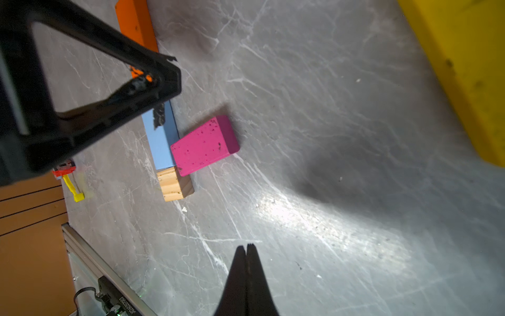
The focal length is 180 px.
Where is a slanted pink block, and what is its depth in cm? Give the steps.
Position in the image: (211, 143)
Edges: (196, 129), (212, 163)
Size in the image = √((212 − 196)² + (163 − 129)²) = 38 px
Actual size ≈ 2.8 cm
Distance from the camera = focal length × actual size ÷ size in the image = 180 × 2.8 ÷ 38 = 13.3 cm
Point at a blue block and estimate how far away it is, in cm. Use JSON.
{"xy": [162, 136], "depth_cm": 16.3}
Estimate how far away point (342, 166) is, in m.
0.106
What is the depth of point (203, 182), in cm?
16.7
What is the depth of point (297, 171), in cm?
12.0
